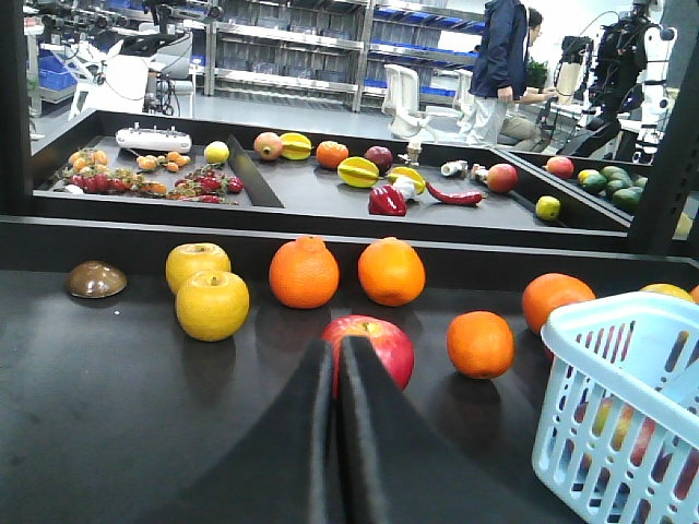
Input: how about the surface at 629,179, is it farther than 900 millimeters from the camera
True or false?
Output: True.
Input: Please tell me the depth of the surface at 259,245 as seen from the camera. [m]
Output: Close to 0.767 meters.
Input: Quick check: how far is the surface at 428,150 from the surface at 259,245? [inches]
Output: Around 38.2 inches, point to point.
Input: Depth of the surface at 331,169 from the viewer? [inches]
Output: 57.3 inches.
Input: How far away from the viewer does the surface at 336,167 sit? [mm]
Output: Somewhere near 1451 millimeters.
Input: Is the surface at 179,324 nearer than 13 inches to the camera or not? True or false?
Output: False.
